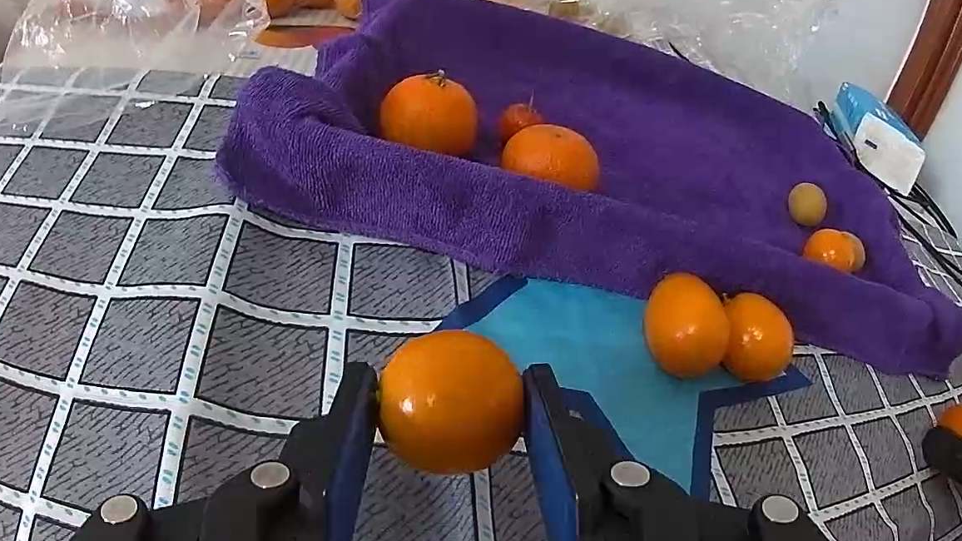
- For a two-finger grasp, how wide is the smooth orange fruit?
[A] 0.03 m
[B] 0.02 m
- [A] 0.03 m
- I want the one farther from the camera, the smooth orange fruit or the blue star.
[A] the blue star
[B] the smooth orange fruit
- [A] the blue star
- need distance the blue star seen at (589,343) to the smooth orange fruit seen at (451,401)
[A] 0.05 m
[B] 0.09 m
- [B] 0.09 m
